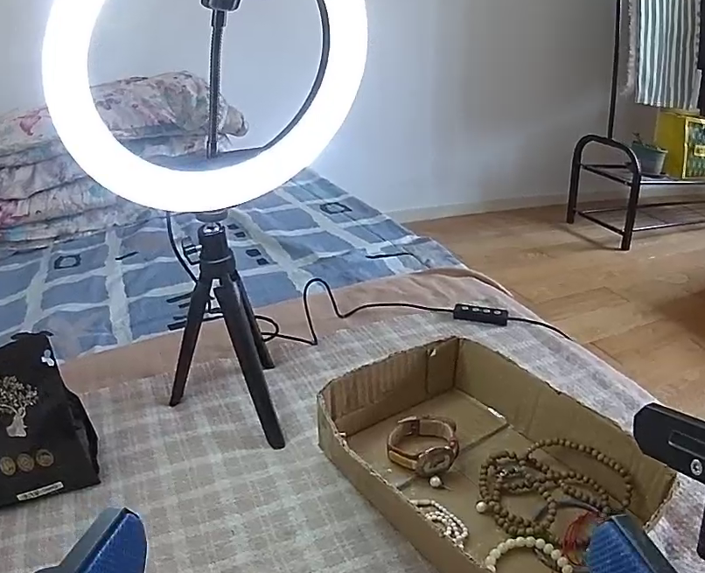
If I'm looking through this camera, how far away is the spot at pixel x=542, y=295?
[A] 0.91m
[B] 1.49m
[C] 2.45m
[B] 1.49m
Depth estimate for the spot at pixel x=619, y=78, please.
[A] 1.75m
[B] 3.72m
[A] 1.75m
What distance separates the spot at pixel x=700, y=73 from the camera?
[A] 1.12m
[B] 1.85m
[C] 3.07m
[D] 0.67m
[B] 1.85m
How far is the spot at pixel x=619, y=78 located from the spot at pixel x=638, y=248?
[A] 1.21m
[B] 0.65m
[B] 0.65m
